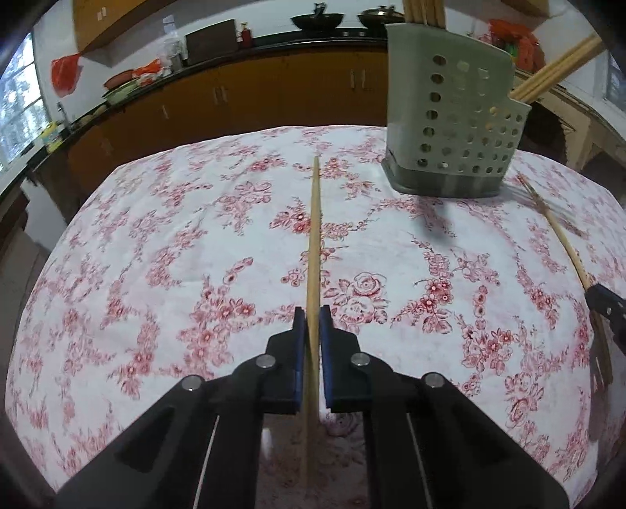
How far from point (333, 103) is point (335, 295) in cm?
129.3

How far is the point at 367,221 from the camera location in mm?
176

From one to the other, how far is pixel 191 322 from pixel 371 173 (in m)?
0.197

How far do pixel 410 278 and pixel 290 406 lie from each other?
0.110 meters

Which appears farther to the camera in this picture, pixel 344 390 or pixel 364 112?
pixel 364 112

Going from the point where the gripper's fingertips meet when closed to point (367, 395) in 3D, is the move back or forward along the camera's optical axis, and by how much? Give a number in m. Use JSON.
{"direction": "back", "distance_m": 0.067}

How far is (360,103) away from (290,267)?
128.8 centimetres

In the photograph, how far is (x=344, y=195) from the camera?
0.648 ft

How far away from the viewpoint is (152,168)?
288mm

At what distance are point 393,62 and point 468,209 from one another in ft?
0.461

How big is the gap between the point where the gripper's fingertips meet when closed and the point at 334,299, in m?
0.018

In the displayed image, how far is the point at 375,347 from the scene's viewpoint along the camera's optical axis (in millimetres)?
117

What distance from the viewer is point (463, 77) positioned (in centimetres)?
10.5

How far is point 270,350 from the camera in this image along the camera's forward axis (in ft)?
0.277

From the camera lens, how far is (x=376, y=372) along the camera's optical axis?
0.071 metres

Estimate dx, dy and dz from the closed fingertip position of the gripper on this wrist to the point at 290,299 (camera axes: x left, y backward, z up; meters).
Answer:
(0.012, -0.009, 0.009)

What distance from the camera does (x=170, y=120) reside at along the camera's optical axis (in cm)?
115.4

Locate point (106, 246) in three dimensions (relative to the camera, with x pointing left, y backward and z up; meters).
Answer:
(0.223, -0.189, 0.010)

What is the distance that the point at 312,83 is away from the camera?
40.28 inches

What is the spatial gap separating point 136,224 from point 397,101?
274 mm

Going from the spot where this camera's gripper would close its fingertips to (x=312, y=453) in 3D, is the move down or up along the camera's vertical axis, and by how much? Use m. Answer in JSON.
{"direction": "down", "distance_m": 0.058}

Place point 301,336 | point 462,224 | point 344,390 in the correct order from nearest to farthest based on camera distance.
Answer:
point 344,390 < point 301,336 < point 462,224

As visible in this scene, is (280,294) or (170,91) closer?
(280,294)

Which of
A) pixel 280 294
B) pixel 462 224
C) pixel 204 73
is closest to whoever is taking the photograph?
pixel 280 294

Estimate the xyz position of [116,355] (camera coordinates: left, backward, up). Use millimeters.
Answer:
(138, -116, -71)

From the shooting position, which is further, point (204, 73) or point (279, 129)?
point (204, 73)

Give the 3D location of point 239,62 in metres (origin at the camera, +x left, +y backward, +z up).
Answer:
(0.380, -0.914, 1.014)
